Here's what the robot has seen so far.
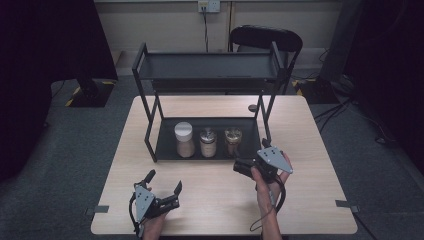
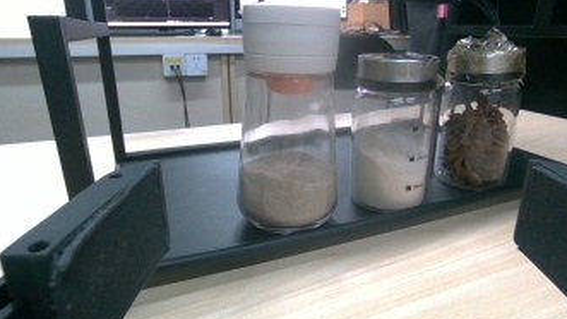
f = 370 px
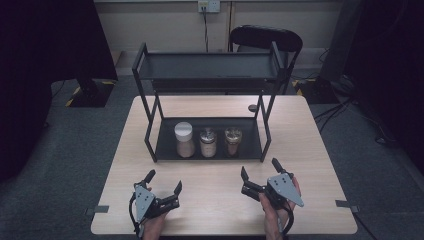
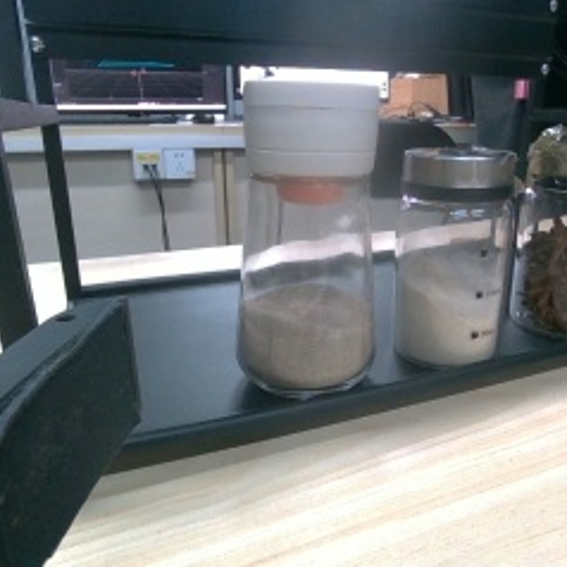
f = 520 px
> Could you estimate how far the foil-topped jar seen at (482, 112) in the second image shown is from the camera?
~323 mm.
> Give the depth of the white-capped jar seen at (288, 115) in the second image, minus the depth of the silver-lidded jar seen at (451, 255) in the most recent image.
-41 mm.
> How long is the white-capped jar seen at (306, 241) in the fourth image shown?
~138 mm.
